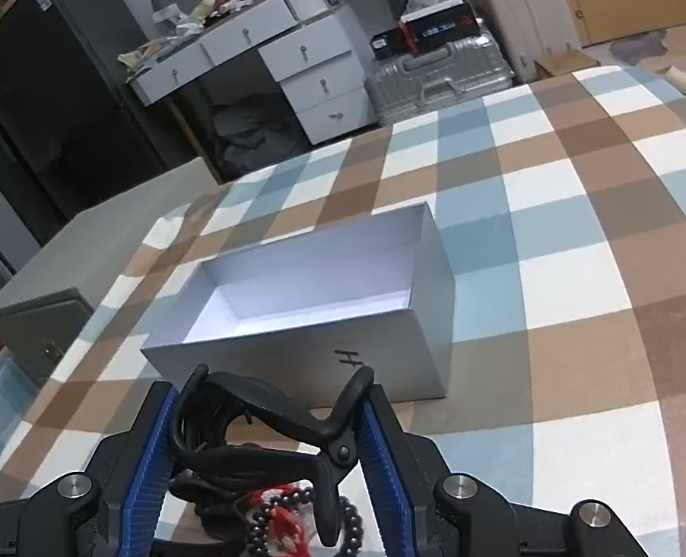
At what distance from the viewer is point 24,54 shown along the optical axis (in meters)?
1.701

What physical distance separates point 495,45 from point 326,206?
3.739 feet

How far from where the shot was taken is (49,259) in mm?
730

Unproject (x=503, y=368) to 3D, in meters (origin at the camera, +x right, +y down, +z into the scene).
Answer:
(0.087, 0.048, 0.238)

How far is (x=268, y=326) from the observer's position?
1.170 ft

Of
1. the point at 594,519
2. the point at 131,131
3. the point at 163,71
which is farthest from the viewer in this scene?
the point at 131,131

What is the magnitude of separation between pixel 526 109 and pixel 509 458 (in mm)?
415

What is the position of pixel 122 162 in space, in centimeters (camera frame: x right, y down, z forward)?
(-105.7, -56.9, 205.2)

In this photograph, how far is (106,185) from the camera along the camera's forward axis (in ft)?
7.132

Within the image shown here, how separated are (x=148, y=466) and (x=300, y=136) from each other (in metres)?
2.033

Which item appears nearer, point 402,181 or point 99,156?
point 402,181

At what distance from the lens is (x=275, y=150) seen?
2013mm

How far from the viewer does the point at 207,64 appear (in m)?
1.694

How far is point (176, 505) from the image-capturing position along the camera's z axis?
0.245 m

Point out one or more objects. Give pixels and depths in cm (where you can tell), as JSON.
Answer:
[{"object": "bead bracelet", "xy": [306, 536]}, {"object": "black clip", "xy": [254, 467], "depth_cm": 10.1}, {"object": "silver box", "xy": [310, 308], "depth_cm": 35.1}]

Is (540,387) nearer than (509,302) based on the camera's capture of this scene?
Yes

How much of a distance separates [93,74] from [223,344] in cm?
205.7

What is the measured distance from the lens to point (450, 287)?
287mm
